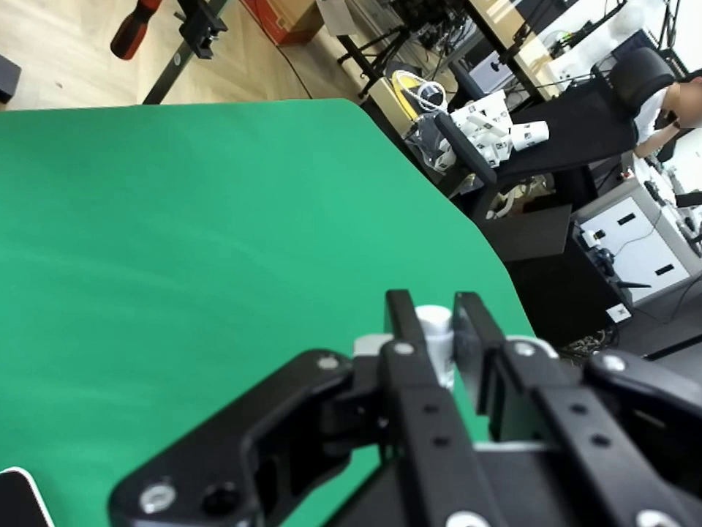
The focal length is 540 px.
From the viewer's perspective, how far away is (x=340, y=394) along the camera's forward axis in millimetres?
115

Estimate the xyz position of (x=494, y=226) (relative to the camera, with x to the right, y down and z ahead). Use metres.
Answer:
(0.792, -0.204, 2.984)

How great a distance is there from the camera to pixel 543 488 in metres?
0.087

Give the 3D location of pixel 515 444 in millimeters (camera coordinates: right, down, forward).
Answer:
(30, 33, 99)

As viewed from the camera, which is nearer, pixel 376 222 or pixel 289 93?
pixel 376 222

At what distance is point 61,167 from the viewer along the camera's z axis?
441 mm

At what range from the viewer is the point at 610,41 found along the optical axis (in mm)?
2321

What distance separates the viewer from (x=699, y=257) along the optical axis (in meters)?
2.732

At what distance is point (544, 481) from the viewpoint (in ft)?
0.292

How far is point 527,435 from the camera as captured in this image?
4.18 inches

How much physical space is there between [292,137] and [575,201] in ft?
8.729

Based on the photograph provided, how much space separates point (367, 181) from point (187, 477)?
0.733 m

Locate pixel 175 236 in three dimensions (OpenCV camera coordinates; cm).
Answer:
(-16.1, -2.5, 48.7)

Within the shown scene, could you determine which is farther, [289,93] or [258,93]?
[289,93]

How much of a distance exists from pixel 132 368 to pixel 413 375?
1.090ft

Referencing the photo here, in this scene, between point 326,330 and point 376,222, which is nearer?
point 326,330

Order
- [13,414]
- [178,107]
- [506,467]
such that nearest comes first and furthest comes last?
[506,467]
[13,414]
[178,107]

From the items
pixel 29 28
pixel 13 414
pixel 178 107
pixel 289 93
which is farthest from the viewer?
pixel 289 93

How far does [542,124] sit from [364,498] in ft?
6.282

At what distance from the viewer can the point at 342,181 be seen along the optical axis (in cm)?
74.8

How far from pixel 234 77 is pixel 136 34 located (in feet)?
5.387

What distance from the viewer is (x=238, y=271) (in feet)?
1.701

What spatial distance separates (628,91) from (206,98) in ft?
4.666
